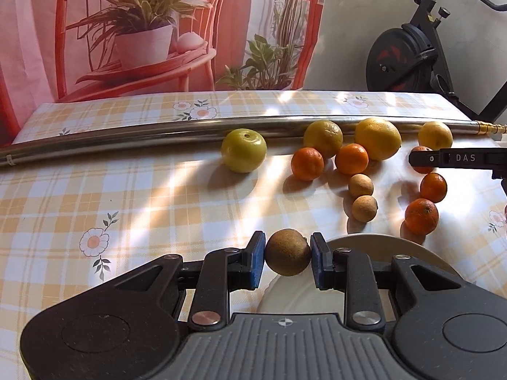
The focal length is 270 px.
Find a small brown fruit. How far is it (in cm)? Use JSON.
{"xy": [360, 185], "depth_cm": 27.1}
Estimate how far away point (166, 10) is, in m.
0.465
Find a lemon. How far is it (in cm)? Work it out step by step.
Pixel: (377, 135)
Opposite edges: (362, 120), (394, 154)
Apparent size = sqrt((394 - 362)**2 + (154 - 120)**2) = 47 px
Real size ~ 5.8 cm
Depth = focal length * real size / apparent size = 270 * 5.8 / 47 = 33.3 cm
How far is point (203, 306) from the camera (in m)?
0.065
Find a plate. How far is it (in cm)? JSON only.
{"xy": [288, 296], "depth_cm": 18.2}
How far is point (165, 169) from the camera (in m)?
0.272
